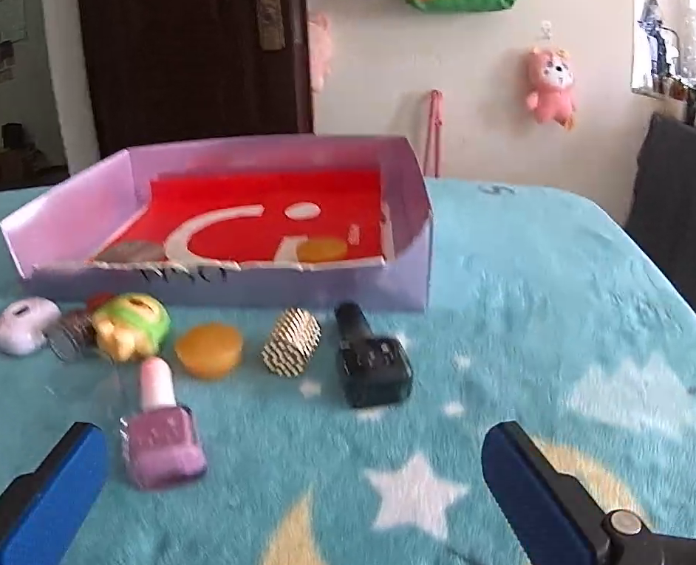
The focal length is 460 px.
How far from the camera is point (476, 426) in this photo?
200 millimetres

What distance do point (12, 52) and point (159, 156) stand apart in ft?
14.272

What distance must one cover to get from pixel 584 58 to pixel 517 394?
53.32 inches

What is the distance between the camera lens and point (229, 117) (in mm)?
1096

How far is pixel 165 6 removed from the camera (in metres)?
0.985

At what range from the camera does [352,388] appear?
0.678 ft

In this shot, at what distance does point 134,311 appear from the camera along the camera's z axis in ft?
0.756

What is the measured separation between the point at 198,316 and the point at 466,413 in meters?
0.176

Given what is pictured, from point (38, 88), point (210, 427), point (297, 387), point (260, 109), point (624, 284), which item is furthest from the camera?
point (38, 88)

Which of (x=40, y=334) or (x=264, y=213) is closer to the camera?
(x=40, y=334)

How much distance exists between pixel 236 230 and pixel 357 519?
0.969 ft

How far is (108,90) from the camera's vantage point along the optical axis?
1205mm

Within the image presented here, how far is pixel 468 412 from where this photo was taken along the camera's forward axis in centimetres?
20.8

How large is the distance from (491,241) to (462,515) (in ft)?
0.861

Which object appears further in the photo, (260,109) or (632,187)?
(632,187)

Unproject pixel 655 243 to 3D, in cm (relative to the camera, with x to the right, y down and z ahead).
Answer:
(98.6, -12.9, 119.8)

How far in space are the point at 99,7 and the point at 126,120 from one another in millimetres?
398

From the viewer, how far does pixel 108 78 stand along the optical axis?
118.0 cm

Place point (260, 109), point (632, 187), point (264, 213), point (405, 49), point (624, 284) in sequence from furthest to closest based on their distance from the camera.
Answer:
point (632, 187)
point (405, 49)
point (260, 109)
point (264, 213)
point (624, 284)

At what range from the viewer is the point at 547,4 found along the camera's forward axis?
1073mm

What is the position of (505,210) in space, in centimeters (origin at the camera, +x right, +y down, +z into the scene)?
(16.1, -7.3, 44.0)

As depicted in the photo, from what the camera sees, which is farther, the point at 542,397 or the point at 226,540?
the point at 542,397

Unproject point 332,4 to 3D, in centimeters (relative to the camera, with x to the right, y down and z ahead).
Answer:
(-2.4, -80.9, 113.9)
